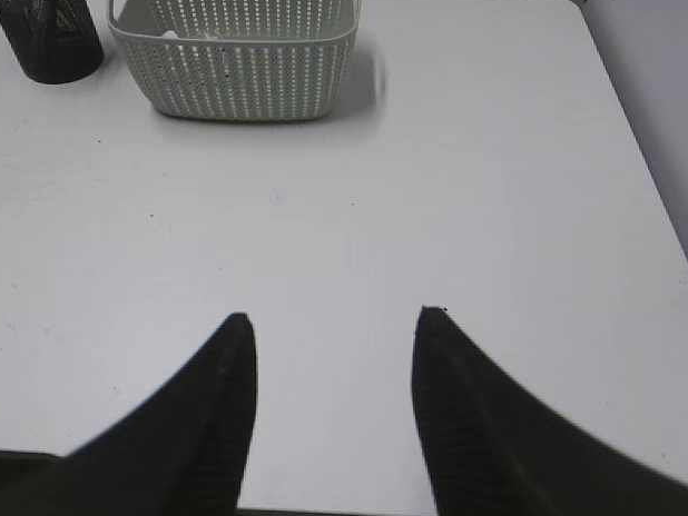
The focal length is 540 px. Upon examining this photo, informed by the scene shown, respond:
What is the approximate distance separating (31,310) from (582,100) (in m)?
0.51

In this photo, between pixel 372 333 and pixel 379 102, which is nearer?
pixel 372 333

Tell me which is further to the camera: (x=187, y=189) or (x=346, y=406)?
(x=187, y=189)

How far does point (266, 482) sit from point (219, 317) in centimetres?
11.3

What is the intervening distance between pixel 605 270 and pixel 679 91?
0.694 ft

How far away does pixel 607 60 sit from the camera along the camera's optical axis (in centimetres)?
60.0

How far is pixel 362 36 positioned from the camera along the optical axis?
0.58m

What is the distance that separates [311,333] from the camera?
37.2 cm

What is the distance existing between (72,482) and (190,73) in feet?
1.40

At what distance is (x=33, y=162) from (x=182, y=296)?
0.19m

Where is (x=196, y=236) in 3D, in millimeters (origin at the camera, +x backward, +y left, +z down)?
(-417, 113, -17)

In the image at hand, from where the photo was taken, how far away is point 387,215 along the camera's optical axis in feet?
1.43

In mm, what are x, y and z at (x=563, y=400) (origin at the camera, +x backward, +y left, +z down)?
(-350, -139, 90)

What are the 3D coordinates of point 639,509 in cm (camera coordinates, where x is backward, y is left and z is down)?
(-5.7, -3.0, 2.6)

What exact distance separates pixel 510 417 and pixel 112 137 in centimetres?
47.7

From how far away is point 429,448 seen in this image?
10.9 centimetres

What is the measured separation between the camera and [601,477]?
2.54 inches

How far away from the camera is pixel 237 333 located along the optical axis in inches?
4.13

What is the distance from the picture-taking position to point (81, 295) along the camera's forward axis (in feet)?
1.26

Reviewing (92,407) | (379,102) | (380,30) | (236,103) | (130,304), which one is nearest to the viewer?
(92,407)

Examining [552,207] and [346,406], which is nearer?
[346,406]

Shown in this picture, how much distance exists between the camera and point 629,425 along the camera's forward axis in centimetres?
34.3

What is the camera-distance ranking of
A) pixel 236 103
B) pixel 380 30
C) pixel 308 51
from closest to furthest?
pixel 308 51 → pixel 236 103 → pixel 380 30
